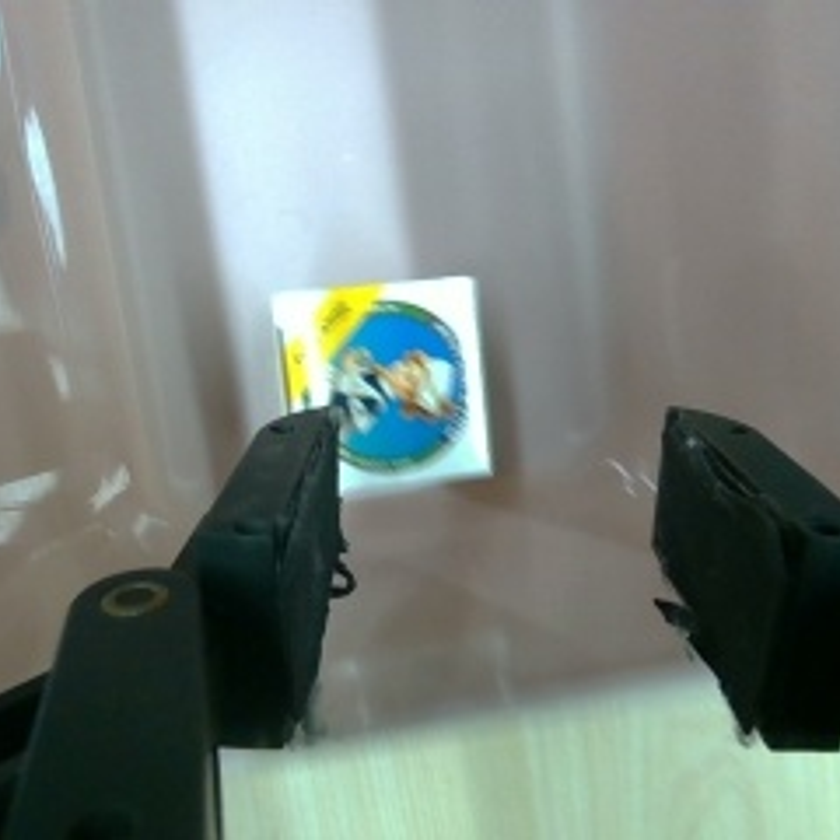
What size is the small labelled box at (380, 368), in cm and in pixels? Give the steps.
Real span ≈ 5.9 cm
Endpoints: (372, 283), (393, 488)
Span in the image = sqrt((393 - 372)^2 + (488 - 283)^2) = 206 px
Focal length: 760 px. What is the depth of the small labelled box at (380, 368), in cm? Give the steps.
Depth = focal length * real span / span in the image = 760 * 5.9 / 206 = 21.8 cm
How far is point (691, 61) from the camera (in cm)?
22.9
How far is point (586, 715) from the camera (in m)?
0.256
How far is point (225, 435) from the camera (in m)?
0.230
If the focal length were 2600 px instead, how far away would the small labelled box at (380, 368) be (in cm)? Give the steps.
Depth = focal length * real span / span in the image = 2600 * 5.9 / 206 = 74.5 cm
